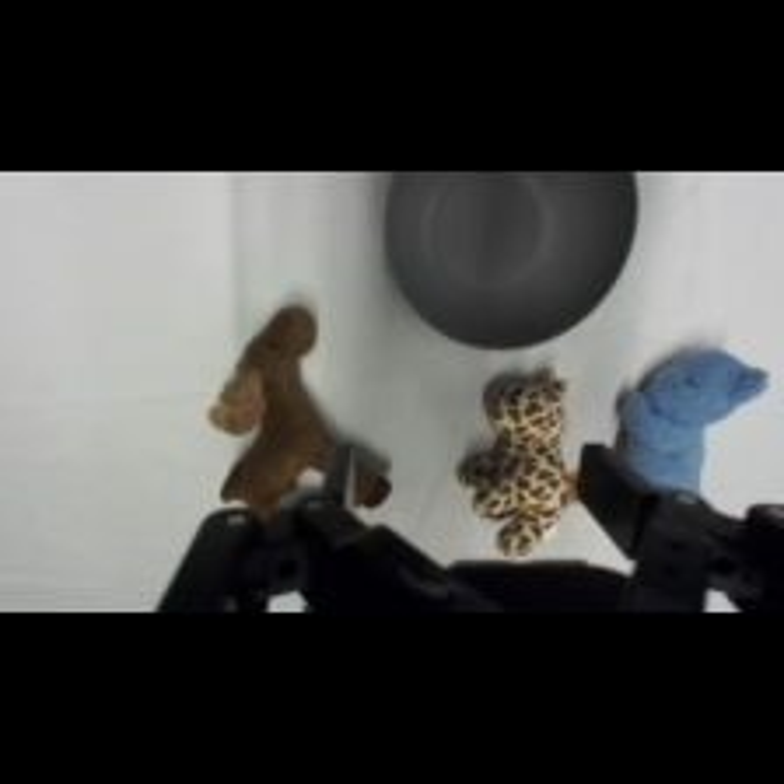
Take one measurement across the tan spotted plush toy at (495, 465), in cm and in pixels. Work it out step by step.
Physical span ~ 9.7 cm
Edges: (456, 469), (560, 459)
Apparent span = sqrt((560 - 456)**2 + (469 - 459)**2) = 104 px
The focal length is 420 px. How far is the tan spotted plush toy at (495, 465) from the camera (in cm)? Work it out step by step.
Distance from the camera = focal length * physical span / apparent span = 420 * 9.7 / 104 = 39.2 cm
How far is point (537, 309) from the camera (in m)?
0.343
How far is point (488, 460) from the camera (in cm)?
39.7
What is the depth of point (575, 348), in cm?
38.3
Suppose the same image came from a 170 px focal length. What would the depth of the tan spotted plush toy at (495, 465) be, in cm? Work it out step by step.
Distance from the camera = focal length * physical span / apparent span = 170 * 9.7 / 104 = 15.9 cm
